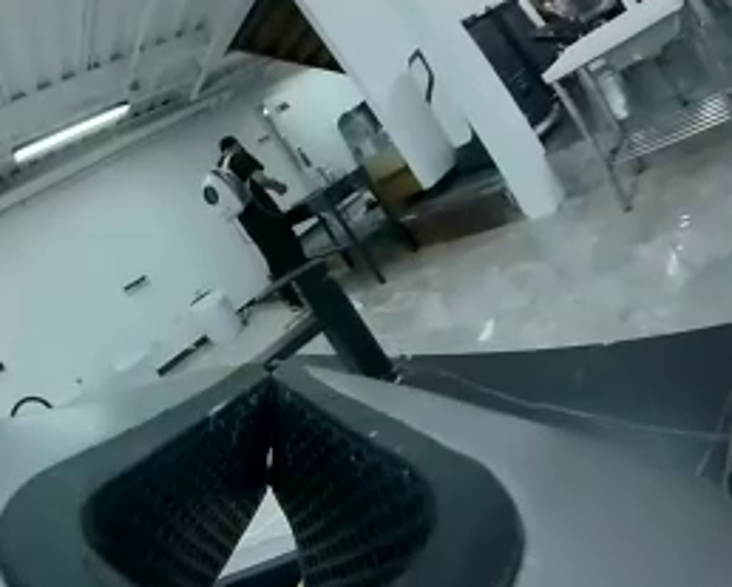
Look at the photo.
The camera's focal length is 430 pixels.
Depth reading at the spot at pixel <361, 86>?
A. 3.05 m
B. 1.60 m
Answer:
A
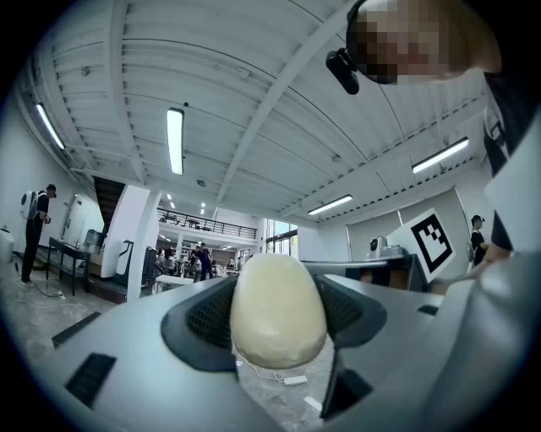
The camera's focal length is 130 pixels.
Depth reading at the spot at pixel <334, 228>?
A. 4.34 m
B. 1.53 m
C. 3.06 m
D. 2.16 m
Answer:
A
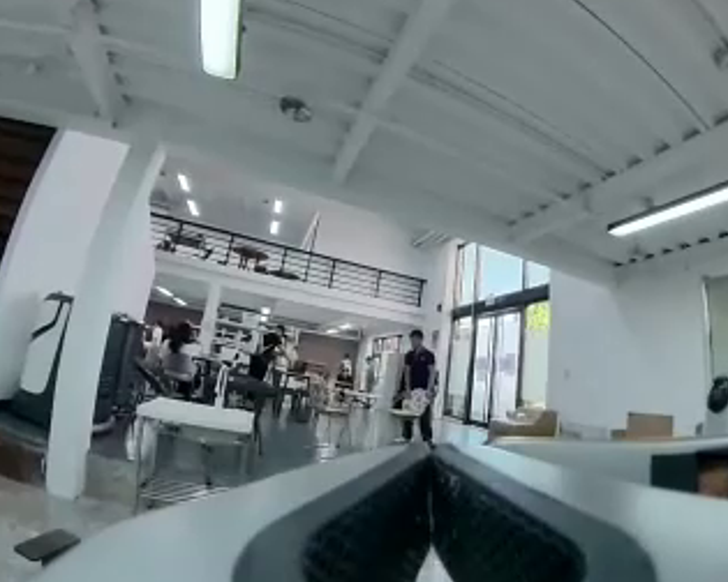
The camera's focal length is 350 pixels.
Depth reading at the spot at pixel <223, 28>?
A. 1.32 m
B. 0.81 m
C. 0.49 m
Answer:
A
